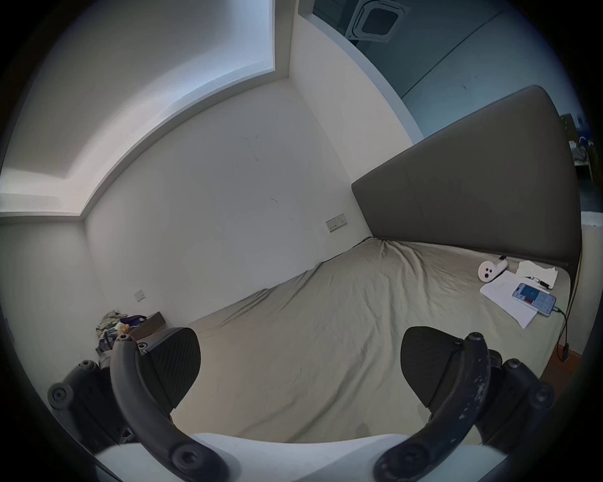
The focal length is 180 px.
What's the range from the camera to point (207, 267)? No need to be exact.
Answer: 1.4 m
Quick one: depth of point (214, 188)? No need to be exact.
Answer: 1.4 m
What's the distance to point (188, 297) from the camera position? No need to be exact.
Answer: 1.4 m
From the camera, how far is point (285, 240)? No need to be exact.
Answer: 1.5 m
Determine whether point (378, 372) is located at a distance greater than 0.7 m from the camera.
Answer: Nope
In the actual world, point (214, 188) is how far from point (378, 372)? No need to be exact.
Answer: 1.6 m
Please give distance of point (248, 277) from point (305, 145). No need to be exact.
Answer: 1.3 m
